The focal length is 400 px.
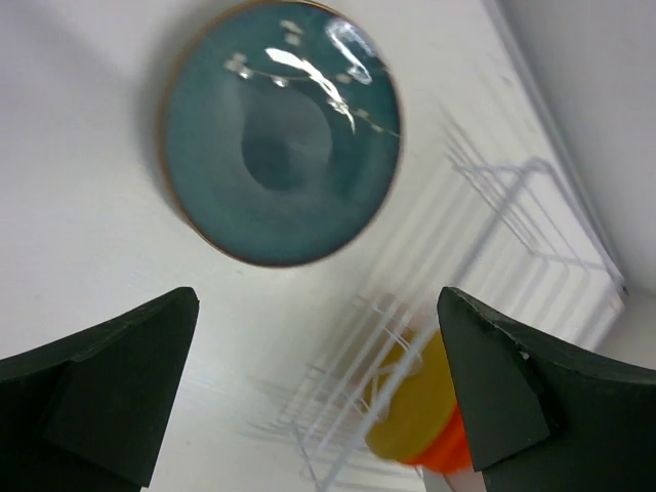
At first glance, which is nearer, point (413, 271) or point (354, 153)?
point (354, 153)

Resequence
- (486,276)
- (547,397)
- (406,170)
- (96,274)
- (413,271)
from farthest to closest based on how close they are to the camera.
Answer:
(486,276)
(413,271)
(406,170)
(96,274)
(547,397)

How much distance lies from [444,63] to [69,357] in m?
0.432

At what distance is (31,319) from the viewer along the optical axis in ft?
0.983

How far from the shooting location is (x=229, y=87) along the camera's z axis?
292 millimetres

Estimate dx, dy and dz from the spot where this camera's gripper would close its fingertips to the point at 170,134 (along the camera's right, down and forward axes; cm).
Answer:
(-10.3, -9.8, 13.3)

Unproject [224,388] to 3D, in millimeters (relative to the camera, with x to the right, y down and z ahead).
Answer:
(-102, 142, 408)

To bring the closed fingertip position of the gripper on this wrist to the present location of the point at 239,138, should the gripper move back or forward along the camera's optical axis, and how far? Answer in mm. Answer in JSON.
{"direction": "forward", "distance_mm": 160}

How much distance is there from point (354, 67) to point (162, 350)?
29.4 centimetres

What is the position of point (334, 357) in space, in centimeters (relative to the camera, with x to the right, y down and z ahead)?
(1.2, 12.6, 47.1)

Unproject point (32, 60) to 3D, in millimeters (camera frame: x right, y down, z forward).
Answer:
(-185, -120, 253)

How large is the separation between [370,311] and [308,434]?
6.81 inches

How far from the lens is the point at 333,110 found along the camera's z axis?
343 mm

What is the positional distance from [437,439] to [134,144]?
0.372 metres

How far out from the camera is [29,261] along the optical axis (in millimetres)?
287

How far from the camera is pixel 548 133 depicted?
0.539 meters

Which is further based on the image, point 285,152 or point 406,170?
point 406,170

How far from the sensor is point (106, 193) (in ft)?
0.977

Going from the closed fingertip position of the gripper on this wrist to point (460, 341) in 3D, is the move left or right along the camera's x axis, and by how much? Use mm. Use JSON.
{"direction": "right", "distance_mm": 48}

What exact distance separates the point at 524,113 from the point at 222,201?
405 mm

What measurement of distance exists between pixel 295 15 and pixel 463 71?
0.216 meters

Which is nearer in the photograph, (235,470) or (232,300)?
(232,300)

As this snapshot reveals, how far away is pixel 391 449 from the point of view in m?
0.394

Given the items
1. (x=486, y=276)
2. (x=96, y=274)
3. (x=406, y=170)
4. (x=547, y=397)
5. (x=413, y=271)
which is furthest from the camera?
(x=486, y=276)

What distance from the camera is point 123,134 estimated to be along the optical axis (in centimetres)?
29.0

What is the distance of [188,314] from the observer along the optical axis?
144mm

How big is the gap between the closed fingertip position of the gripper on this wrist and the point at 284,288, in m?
0.259
